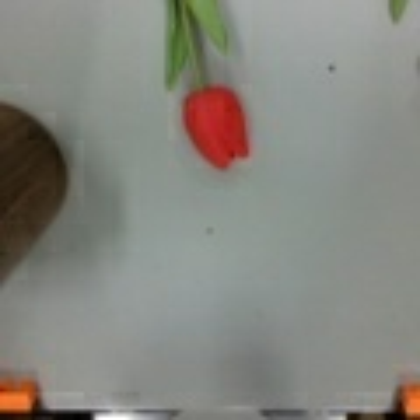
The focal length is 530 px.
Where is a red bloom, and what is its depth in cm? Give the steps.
Pixel: (215, 117)
Endpoints: (217, 89), (217, 166)
Apparent span = 166 - 89 = 77 px
Actual span ~ 4.2 cm
Depth = focal length * actual span / apparent span = 530 * 4.2 / 77 = 28.9 cm
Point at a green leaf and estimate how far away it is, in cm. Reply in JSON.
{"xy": [208, 12], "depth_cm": 26.2}
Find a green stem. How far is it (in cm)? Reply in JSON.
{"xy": [194, 54], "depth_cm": 28.4}
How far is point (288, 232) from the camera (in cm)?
33.8
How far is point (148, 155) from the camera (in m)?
0.321
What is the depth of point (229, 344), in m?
0.370
